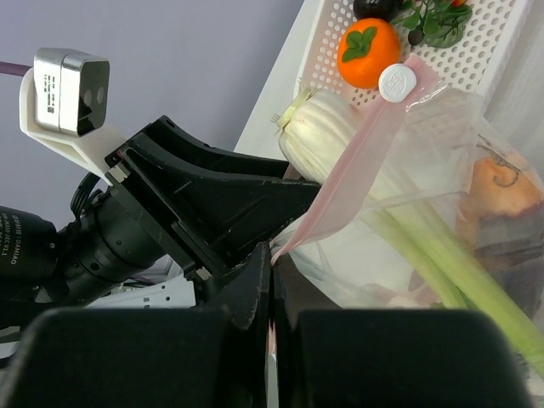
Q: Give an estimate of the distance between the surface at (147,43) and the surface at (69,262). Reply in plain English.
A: 435 millimeters
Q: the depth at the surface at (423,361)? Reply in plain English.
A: Somewhere near 31 millimeters.
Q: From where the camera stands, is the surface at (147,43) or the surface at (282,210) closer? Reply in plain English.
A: Should be the surface at (282,210).
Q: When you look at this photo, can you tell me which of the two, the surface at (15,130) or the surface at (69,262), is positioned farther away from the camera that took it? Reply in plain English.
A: The surface at (15,130) is farther.
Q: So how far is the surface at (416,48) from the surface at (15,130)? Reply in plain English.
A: My estimate is 587 millimeters.
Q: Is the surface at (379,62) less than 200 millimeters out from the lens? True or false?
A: False
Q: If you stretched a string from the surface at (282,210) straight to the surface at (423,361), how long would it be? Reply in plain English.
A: roughly 185 millimeters
